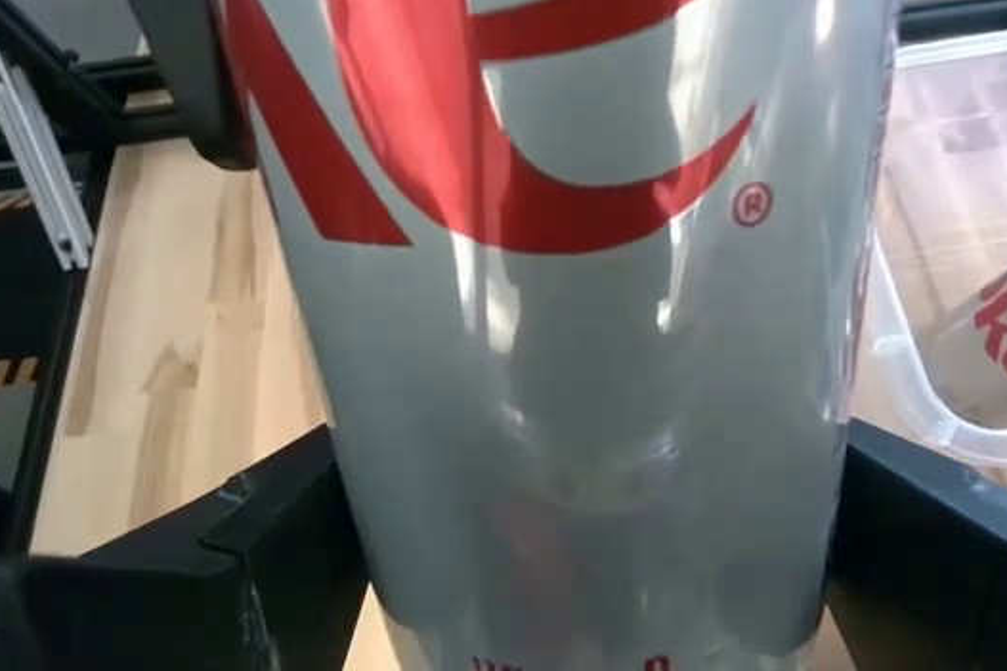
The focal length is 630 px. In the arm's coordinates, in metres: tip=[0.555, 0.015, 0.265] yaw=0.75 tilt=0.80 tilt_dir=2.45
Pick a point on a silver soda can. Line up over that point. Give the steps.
Silver soda can: at (560, 270)
Going straight down, the gripper lands at: (595, 432)
Offset right in the picture ≈ -0.001 m
Offset up in the picture ≈ -0.001 m
Picture right, in the arm's axes = (cos(yaw), sin(yaw)) = (cos(0.75), sin(0.75)) = (0.732, 0.682)
Picture up, in the arm's axes = (-sin(yaw), cos(yaw)) = (-0.682, 0.732)
Move = offset right × picture right + offset up × picture up = -0.001 × (0.732, 0.682) + (-0.001) × (-0.682, 0.732) = (0.000, -0.001) m
Target = tip + move = (0.555, 0.015) + (0.000, -0.001) = (0.555, 0.014) m
Distance to move = √(0.000² + (-0.001)²) = 0.001 m
Lined up to begin with (within 0.02 m)? 0.001 < 0.02, so yes
